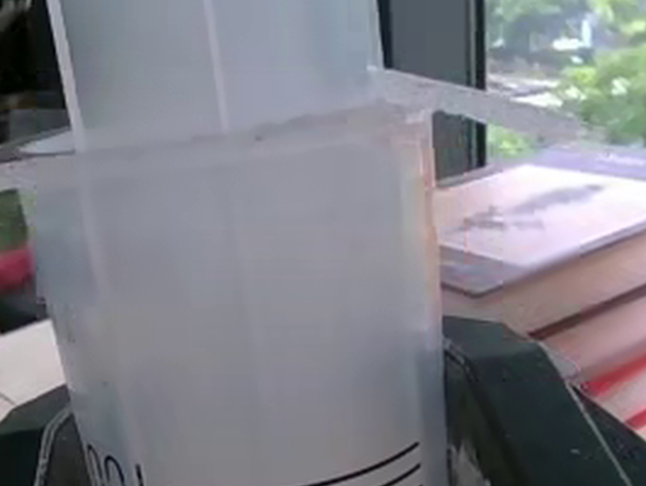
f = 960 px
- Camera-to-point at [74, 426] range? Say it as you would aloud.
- nine centimetres
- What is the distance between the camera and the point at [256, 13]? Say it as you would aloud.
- eight centimetres
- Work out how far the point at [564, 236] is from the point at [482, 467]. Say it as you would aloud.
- thirty-seven centimetres
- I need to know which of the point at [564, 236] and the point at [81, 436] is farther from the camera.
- the point at [564, 236]
